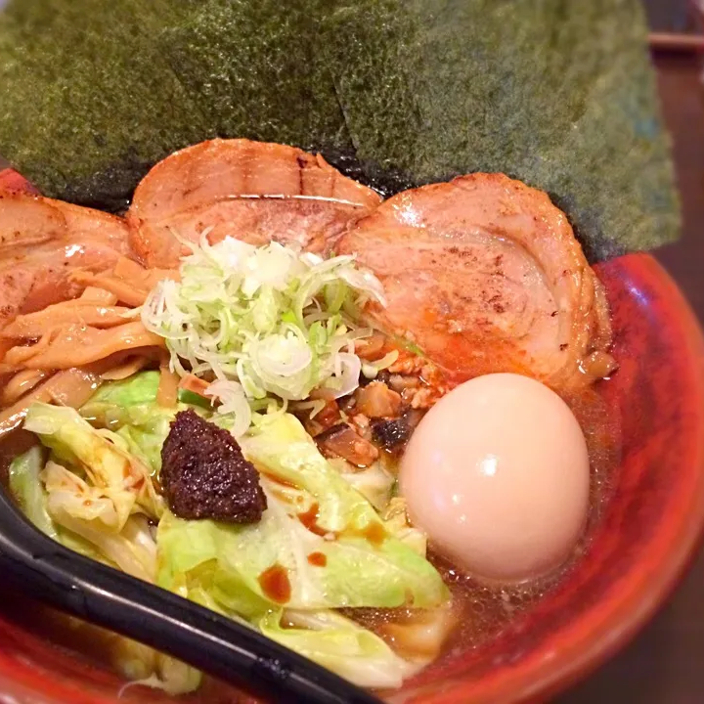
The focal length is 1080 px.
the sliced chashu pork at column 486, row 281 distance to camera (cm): 30.8
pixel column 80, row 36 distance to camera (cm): 32.4
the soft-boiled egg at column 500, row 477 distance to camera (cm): 26.1
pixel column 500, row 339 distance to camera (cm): 30.2
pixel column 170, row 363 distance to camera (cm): 29.7
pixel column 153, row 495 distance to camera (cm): 26.6
